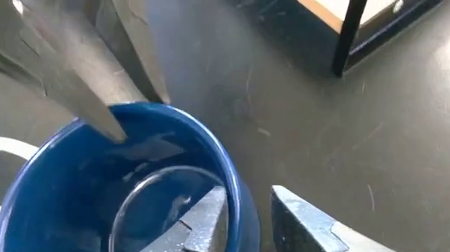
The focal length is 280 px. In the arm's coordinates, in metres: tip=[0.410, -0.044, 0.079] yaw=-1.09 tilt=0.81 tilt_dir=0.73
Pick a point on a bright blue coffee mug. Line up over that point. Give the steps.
Bright blue coffee mug: at (117, 189)
Going straight down, the gripper lands at: (255, 203)
Offset right in the picture ~ -0.083 m
Offset up in the picture ~ 0.018 m
Picture right, in the arm's axes = (cos(yaw), sin(yaw)) = (cos(-1.09), sin(-1.09)) = (0.462, -0.887)
Picture up, in the arm's axes = (-sin(yaw), cos(yaw)) = (0.887, 0.462)
Move = offset right * picture right + offset up * picture up = -0.083 * (0.462, -0.887) + 0.018 * (0.887, 0.462) = (-0.022, 0.082) m
New position = tip + move = (0.410, -0.044) + (-0.022, 0.082) = (0.388, 0.038) m
Distance to move = sqrt((-0.022)**2 + 0.082**2) = 0.085 m
Already lined up (within 0.02 m)? 0.085 >= 0.02, so no
